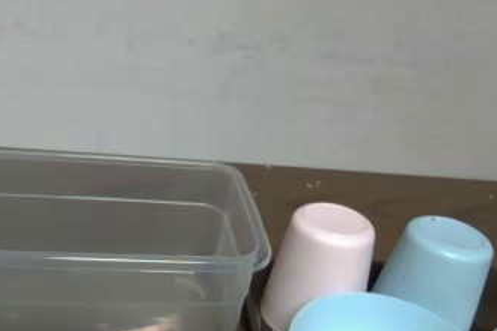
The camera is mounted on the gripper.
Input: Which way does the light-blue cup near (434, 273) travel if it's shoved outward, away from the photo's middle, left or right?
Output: Right.
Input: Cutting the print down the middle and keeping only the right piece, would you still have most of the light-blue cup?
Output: Yes.
